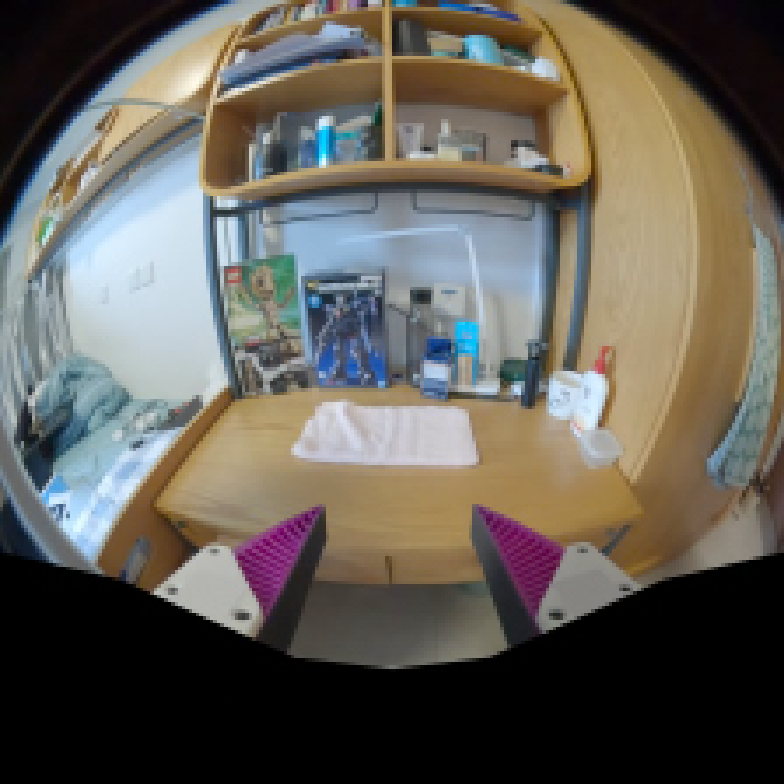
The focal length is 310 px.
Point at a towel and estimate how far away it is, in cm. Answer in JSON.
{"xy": [386, 435], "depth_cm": 60.9}
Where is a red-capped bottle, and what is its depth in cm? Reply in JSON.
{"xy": [603, 365], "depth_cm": 50.6}
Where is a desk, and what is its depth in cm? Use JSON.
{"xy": [264, 491], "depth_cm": 48.5}
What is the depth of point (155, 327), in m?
0.948
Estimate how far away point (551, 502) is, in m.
0.436
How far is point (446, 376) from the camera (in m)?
0.712
